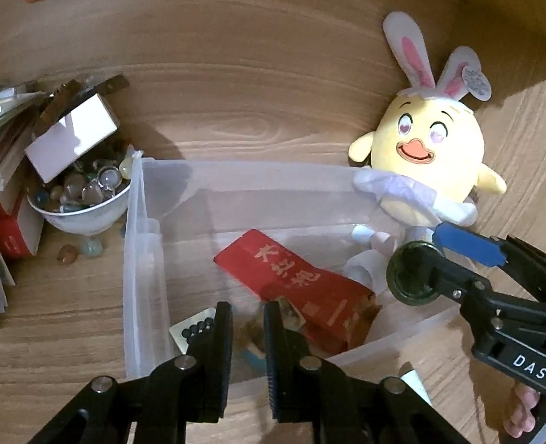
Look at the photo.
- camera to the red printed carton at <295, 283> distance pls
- 209 millimeters
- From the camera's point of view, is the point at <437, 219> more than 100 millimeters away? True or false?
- True
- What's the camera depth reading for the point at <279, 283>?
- 208 millimeters
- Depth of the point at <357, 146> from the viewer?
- 366 millimeters
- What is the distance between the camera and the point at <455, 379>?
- 183 millimeters
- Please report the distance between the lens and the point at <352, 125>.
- 355 millimeters
